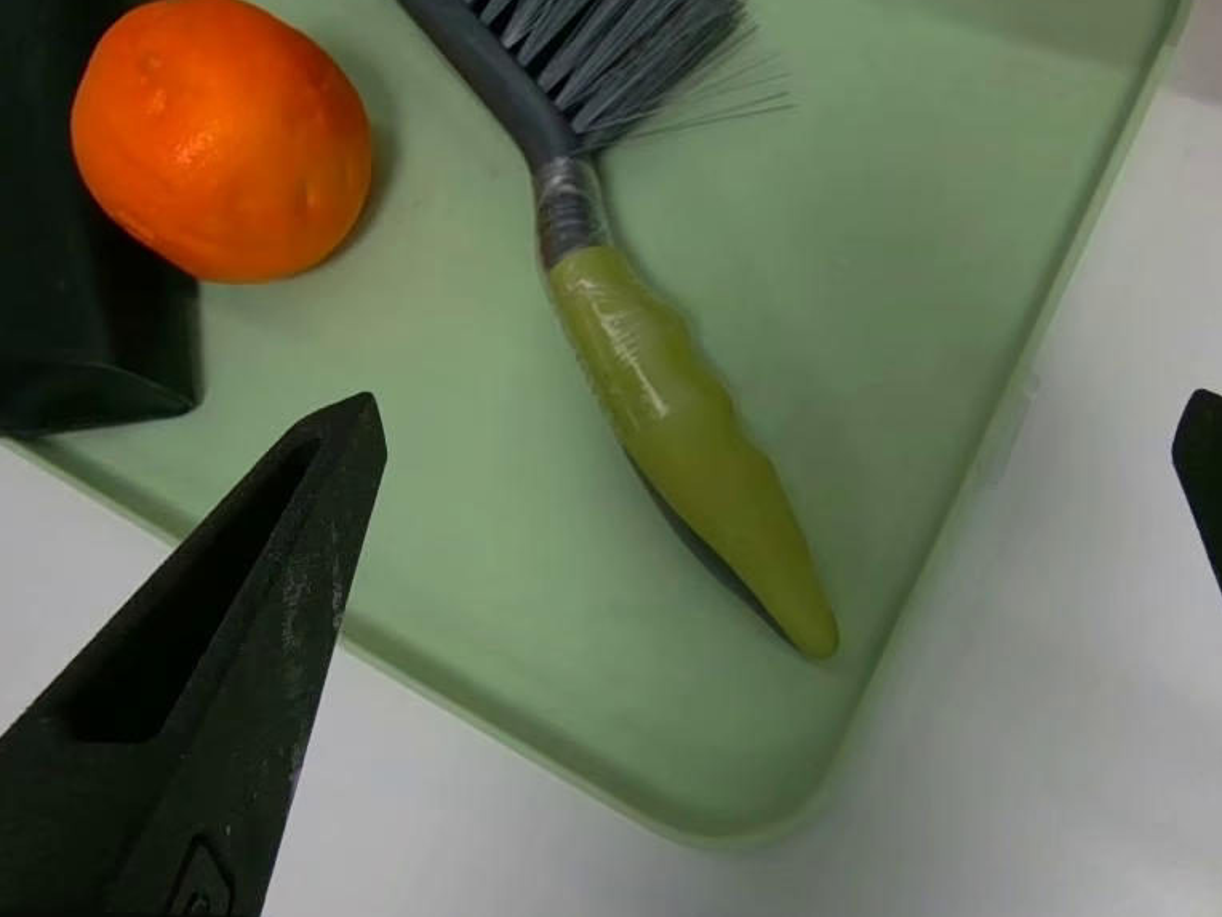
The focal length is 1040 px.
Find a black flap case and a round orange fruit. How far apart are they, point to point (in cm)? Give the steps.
Black flap case: pixel (32, 208), depth ≈ 30.1 cm
Round orange fruit: pixel (218, 133), depth ≈ 25.6 cm
Offset in the image plane ≈ 7.5 cm
Depth offset = 30.1 - 25.6 = 4.5 cm
Total distance = √(offset in the image plane² + depth offset²) = √(7.5² + 4.5²) = 8.7 cm
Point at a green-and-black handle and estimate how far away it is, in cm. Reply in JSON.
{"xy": [675, 397], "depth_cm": 25.1}
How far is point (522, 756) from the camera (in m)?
0.263
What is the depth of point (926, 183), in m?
0.276
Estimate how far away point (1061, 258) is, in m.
0.262
